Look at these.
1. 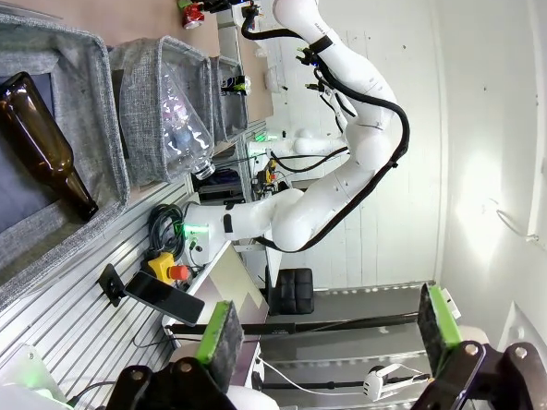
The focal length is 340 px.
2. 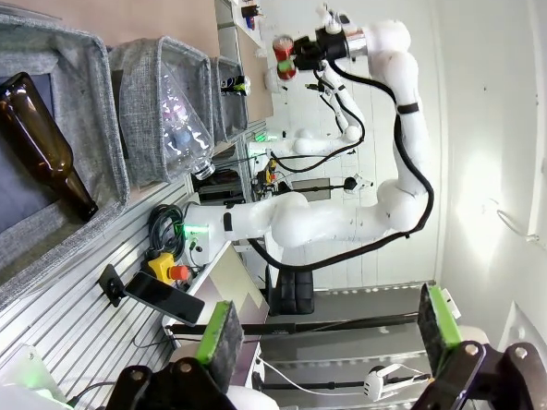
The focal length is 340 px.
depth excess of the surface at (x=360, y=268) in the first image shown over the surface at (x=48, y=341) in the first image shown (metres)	3.6
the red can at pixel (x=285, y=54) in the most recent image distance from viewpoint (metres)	0.8
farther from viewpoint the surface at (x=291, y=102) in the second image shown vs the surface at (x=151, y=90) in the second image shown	surface at (x=291, y=102) in the second image shown
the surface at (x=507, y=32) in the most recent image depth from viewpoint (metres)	1.7
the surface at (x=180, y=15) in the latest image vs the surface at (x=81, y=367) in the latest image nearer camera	surface at (x=81, y=367) in the latest image
